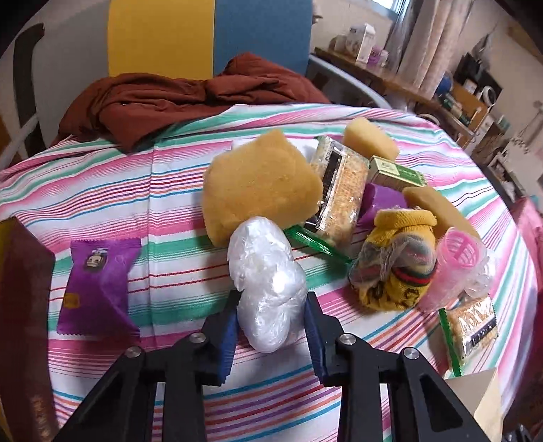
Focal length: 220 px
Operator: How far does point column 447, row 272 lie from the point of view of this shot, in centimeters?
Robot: 10.5 centimeters.
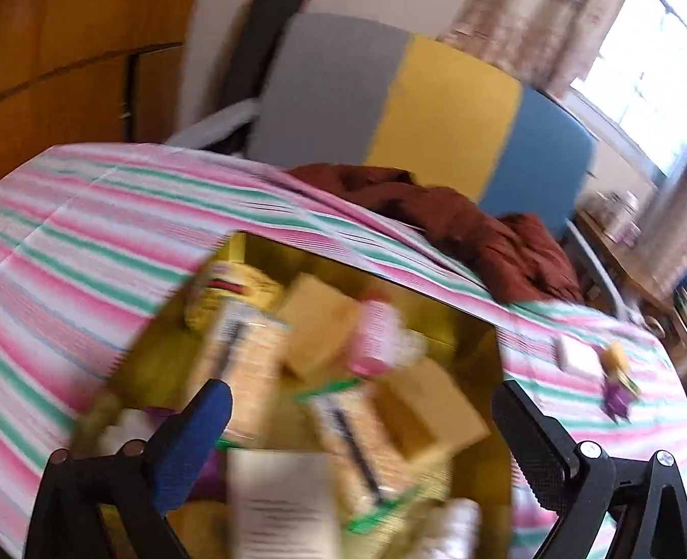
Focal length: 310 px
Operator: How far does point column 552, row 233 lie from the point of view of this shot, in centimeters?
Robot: 92.3 centimeters.
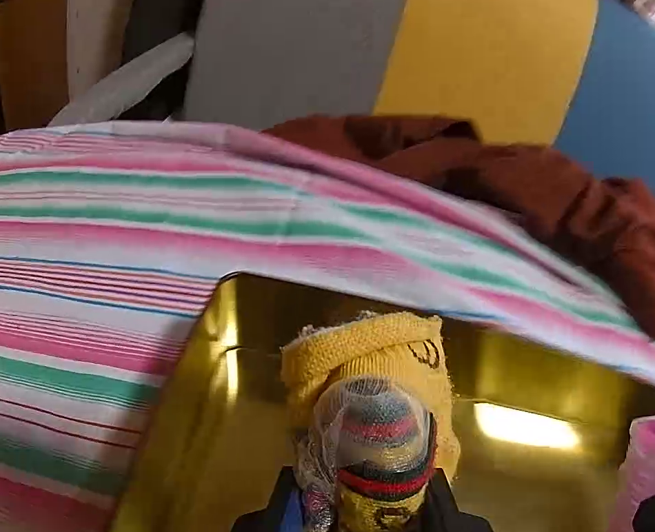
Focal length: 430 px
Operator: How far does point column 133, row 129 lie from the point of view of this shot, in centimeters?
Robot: 36.0 centimeters.
